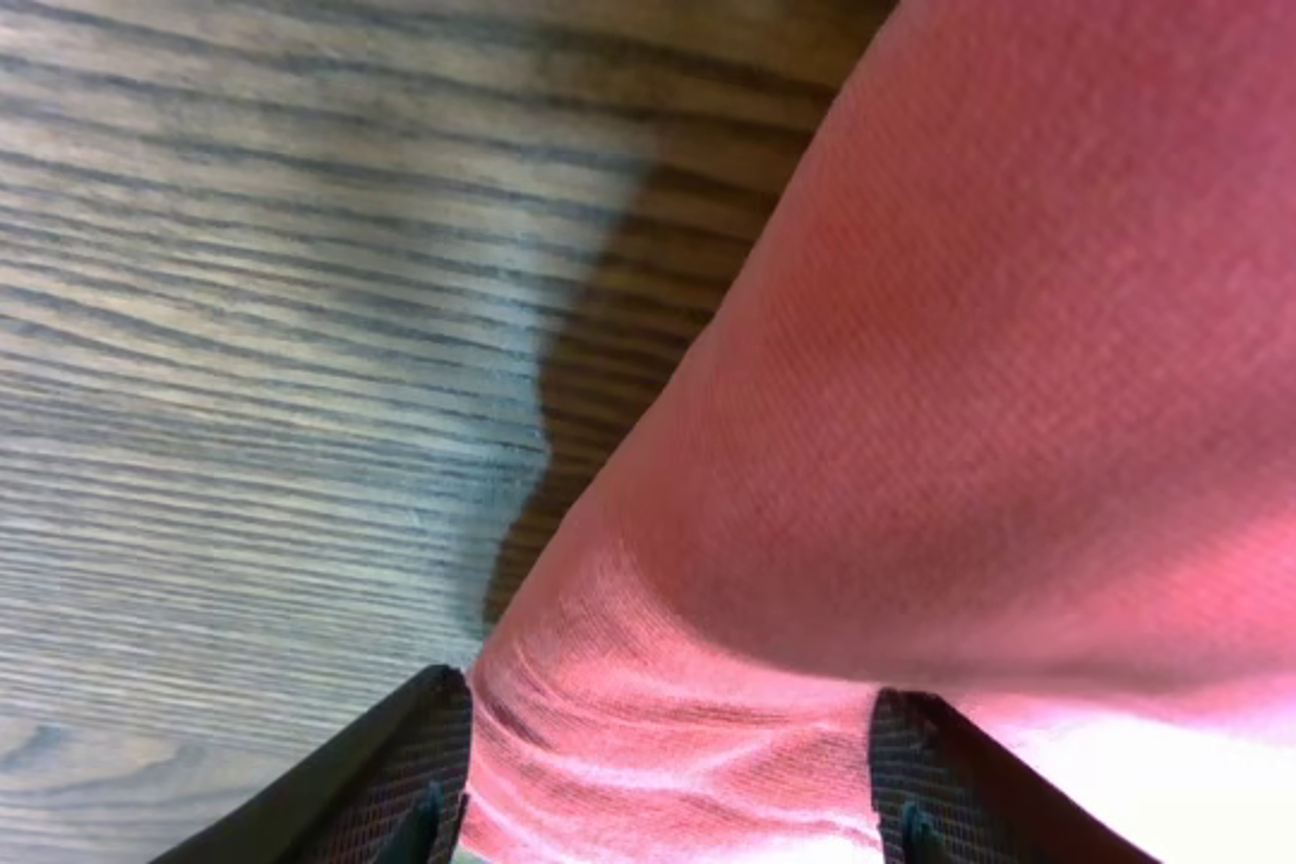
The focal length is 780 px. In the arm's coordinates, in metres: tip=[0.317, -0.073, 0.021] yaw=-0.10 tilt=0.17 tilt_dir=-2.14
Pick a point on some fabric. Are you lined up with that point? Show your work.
Fabric: pixel (1023, 476)
Going straight down, the gripper lands at: (674, 657)
Offset right in the picture ≈ 0.035 m
Offset up in the picture ≈ 0.035 m
Picture right, in the arm's axes = (cos(yaw), sin(yaw)) = (cos(-0.10), sin(-0.10)) = (0.995, -0.100)
Picture up, in the arm's axes = (-sin(yaw), cos(yaw)) = (0.100, 0.995)
Move = offset right * picture right + offset up * picture up = 0.035 * (0.995, -0.100) + 0.035 * (0.100, 0.995) = (0.038, 0.031) m
Goal = tip + move = (0.317, -0.073) + (0.038, 0.031) = (0.355, -0.042) m
Distance to move = sqrt(0.038^2 + 0.031^2) = 0.049 m
Lined up (within 0.02 m)? 0.049 >= 0.02, so no
